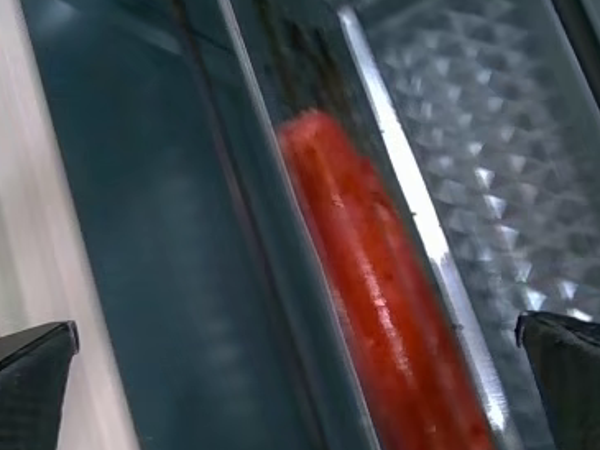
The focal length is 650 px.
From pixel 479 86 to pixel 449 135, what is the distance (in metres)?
0.03

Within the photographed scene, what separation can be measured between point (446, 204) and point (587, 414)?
25.6 centimetres

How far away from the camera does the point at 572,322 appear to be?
98mm

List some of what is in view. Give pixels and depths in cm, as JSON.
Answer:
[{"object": "sausage tray", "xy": [513, 104], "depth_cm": 32.7}]

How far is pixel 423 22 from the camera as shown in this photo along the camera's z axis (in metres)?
0.35

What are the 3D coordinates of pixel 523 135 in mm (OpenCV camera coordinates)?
(107, -43, 325)

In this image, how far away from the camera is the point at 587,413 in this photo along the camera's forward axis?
0.269 feet

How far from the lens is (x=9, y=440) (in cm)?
7.1

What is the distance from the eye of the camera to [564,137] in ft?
1.03

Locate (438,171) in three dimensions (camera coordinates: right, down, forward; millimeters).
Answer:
(69, -26, 338)

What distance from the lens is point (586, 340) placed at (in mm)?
86

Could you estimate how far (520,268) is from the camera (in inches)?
12.36

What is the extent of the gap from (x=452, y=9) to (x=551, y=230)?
0.402 ft

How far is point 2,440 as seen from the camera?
0.228 feet
